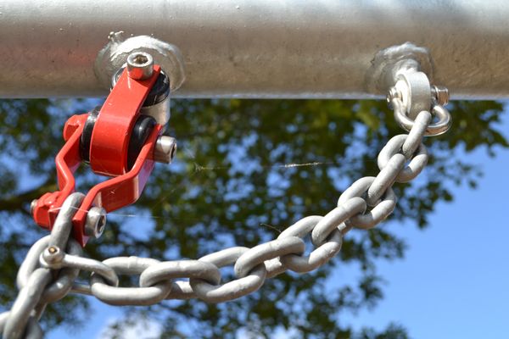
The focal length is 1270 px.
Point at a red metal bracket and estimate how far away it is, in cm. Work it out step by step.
Location: (103, 157)
Opposite edges: (50, 228), (155, 65)
Size in pixels = √((155 − 50)² + (228 − 65)²) = 194 px
Real size ≈ 9.6 cm
Distance from the camera = focal length × real size ÷ size in pixels = 1270 × 9.6 ÷ 194 = 62.8 cm
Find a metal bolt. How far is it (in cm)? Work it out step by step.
Location: (95, 222)
Opposite edges: (92, 236), (98, 207)
Size in pixels = √((98 − 92)² + (236 − 207)²) = 30 px
Real size ≈ 1.4 cm
Distance from the camera = focal length × real size ÷ size in pixels = 1270 × 1.4 ÷ 30 = 59.3 cm
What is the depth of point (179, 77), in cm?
71.3
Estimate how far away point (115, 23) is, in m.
0.693
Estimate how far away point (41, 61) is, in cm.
69.2
